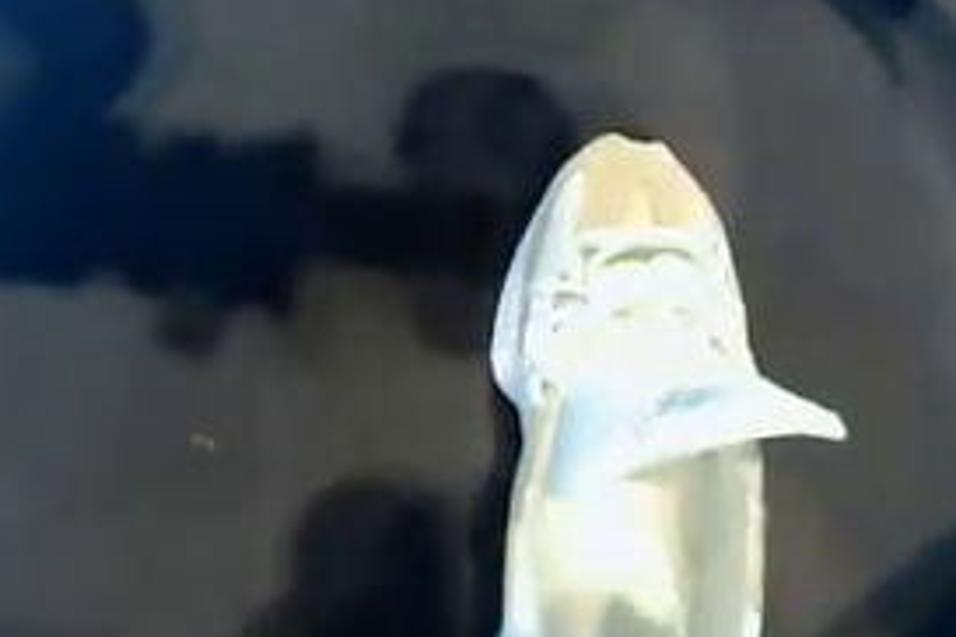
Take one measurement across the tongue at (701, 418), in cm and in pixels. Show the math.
Physical span ≈ 6.7 cm
Edge pixels: (559, 444), (807, 400)
Apparent span = √((807 - 559)² + (444 - 400)²) = 252 px
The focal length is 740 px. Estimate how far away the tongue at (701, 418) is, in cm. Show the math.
Distance from the camera = focal length · physical span / apparent span = 740 · 6.7 / 252 = 19.7 cm
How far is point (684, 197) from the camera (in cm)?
30.6
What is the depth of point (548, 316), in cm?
25.6
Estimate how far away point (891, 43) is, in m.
0.428
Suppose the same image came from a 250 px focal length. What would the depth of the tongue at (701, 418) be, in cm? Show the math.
Distance from the camera = focal length · physical span / apparent span = 250 · 6.7 / 252 = 6.6 cm
